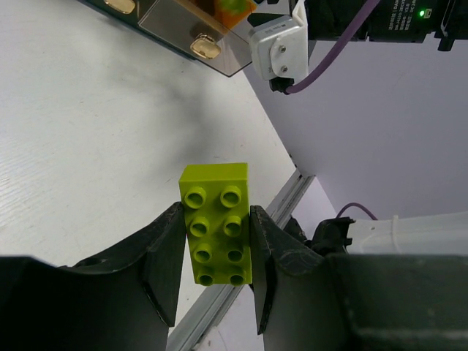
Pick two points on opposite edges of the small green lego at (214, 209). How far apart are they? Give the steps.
True span ≈ 6.3 cm
Edge pixels: (213, 164), (217, 283)
Span in pixels = sqrt((217 - 213)^2 + (283 - 164)^2) = 119 px
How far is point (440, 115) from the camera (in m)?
0.557
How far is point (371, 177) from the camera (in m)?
0.682
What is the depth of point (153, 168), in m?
0.402
